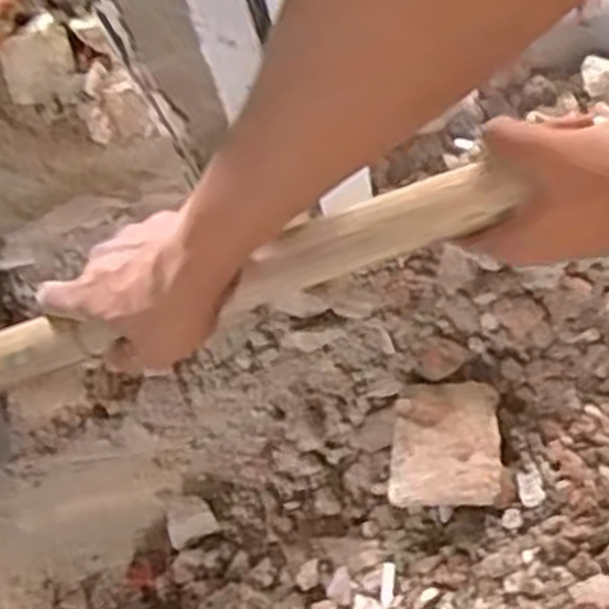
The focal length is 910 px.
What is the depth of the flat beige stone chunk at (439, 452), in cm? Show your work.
Edges: (444, 383), (444, 507)
Real size ≈ 10.8 cm
Apparent size = 507 − 383 = 124 px
Depth = focal length × real size / apparent size = 910 × 10.8 / 124 = 79.3 cm
